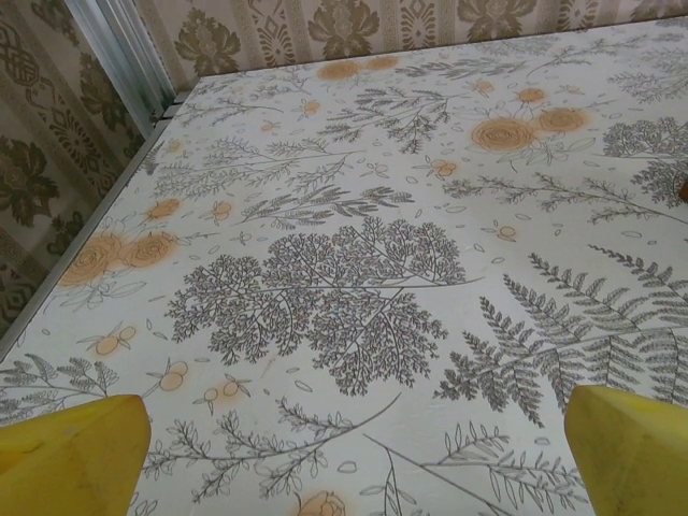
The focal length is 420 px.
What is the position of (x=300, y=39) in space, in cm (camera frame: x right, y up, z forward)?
(-4.7, 21.7, 41.2)

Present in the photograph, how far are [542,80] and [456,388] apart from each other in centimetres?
26.7

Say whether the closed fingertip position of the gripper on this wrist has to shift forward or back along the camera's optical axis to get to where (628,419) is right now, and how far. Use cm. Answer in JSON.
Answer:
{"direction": "back", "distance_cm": 2.0}

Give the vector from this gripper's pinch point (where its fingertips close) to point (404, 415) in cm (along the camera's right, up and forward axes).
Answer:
(2.1, -2.8, 7.2)

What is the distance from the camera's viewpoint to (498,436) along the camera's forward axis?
0.508 ft

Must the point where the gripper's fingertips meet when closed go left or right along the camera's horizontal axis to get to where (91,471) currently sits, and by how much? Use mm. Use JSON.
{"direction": "left", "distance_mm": 49}

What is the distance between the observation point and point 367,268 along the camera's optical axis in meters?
0.222

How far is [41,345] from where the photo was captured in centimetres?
22.1

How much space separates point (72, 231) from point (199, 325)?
0.758 feet

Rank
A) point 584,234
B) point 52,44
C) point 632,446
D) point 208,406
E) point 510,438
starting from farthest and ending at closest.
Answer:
point 52,44, point 584,234, point 208,406, point 510,438, point 632,446

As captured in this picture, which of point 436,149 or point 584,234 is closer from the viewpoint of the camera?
point 584,234

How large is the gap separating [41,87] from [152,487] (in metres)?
0.341

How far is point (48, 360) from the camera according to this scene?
213mm

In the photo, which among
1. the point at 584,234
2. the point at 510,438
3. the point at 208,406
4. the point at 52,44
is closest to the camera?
the point at 510,438

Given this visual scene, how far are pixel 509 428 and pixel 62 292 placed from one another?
0.251 m

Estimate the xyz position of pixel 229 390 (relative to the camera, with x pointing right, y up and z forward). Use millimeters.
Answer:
(-53, -59, 186)

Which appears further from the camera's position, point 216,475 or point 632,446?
point 216,475

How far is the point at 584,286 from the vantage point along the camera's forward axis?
19.2 cm

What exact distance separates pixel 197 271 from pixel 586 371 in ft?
0.657

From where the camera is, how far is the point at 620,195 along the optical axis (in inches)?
8.96

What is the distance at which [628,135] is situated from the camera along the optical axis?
26.0 cm

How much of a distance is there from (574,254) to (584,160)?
0.079m

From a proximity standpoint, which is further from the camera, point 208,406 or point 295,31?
point 295,31

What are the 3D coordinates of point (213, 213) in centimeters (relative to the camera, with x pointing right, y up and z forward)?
(-8.9, 3.0, 27.6)

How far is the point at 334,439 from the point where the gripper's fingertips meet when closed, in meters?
0.080

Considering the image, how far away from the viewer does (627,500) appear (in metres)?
0.074

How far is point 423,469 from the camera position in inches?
5.97
